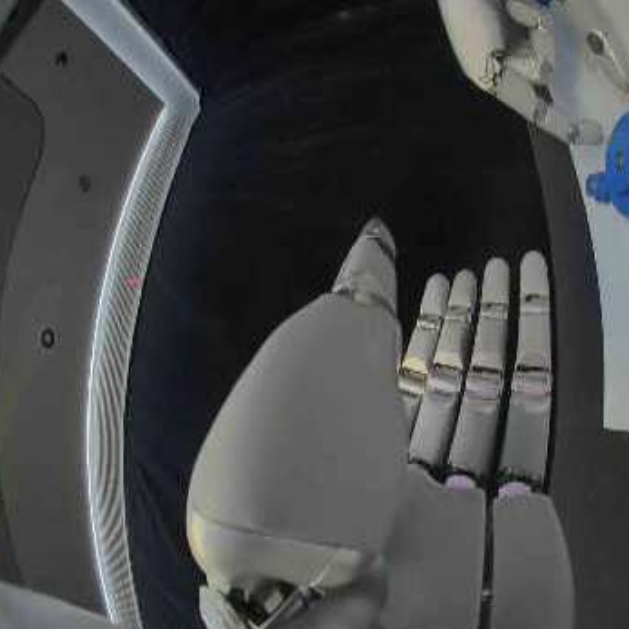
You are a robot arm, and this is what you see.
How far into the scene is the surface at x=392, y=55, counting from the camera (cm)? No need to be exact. approximately 71 cm
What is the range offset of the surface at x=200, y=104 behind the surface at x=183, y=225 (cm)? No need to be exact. approximately 26 cm
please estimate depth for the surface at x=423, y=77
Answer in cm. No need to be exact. approximately 62 cm
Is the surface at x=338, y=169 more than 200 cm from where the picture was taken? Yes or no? no
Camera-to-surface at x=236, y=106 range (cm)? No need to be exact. approximately 106 cm
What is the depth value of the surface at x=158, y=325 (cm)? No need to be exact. approximately 95 cm
